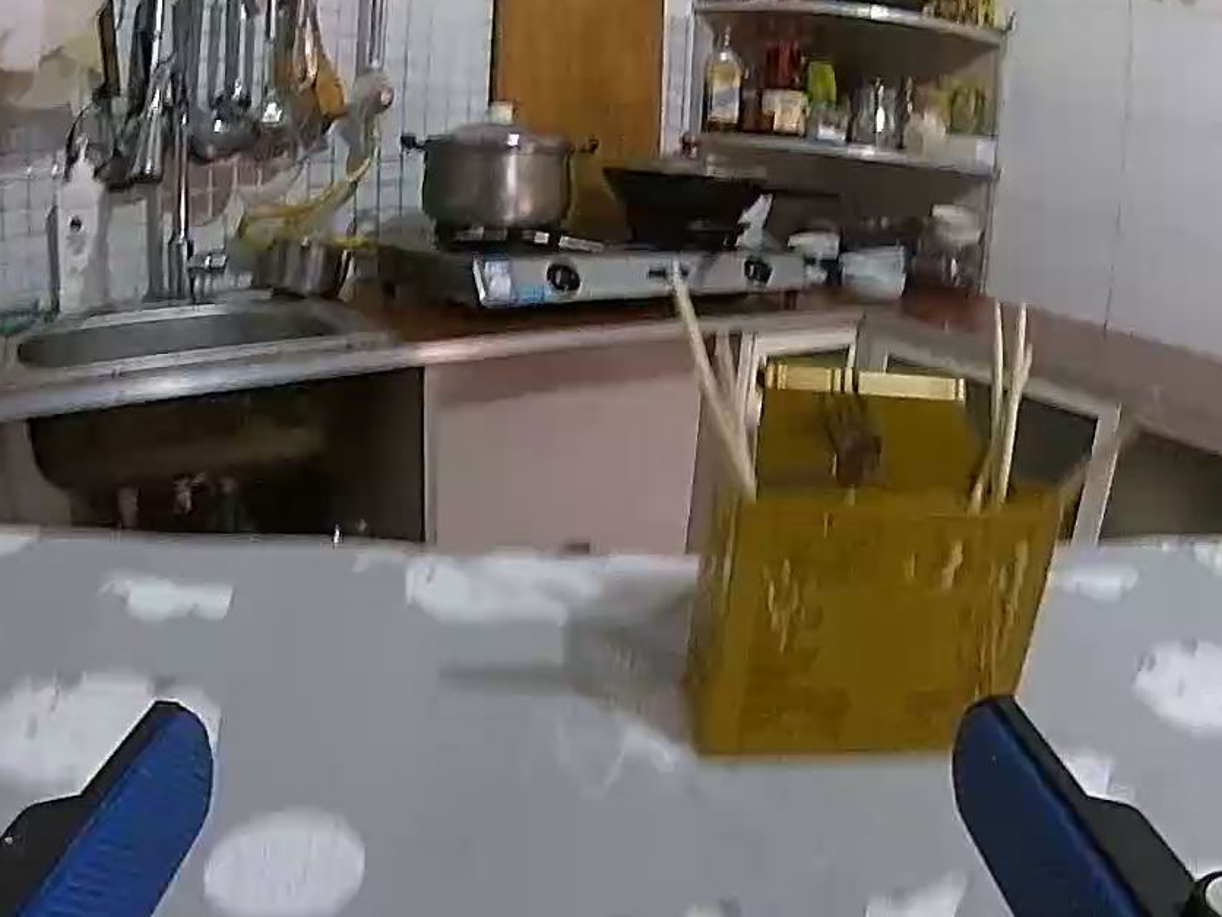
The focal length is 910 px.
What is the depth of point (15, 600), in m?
0.447
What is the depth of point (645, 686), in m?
0.439
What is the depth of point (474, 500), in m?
1.306
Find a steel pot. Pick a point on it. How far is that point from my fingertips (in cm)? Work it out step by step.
Where the fingertips would meet: pixel (575, 692), depth ~ 13.1 cm
Steel pot: pixel (491, 174), depth ~ 135.0 cm
Ahead = object depth - fingertip depth = 135.0 - 13.1 = 121.9 cm
Right of the fingertips ~ -13.1 cm
Down from the fingertips ~ -46.9 cm
Total distance = sqrt(ahead**2 + right**2 + down**2) = sqrt(121.9**2 + (-13.1)**2 + (-46.9)**2) = 131.3 cm
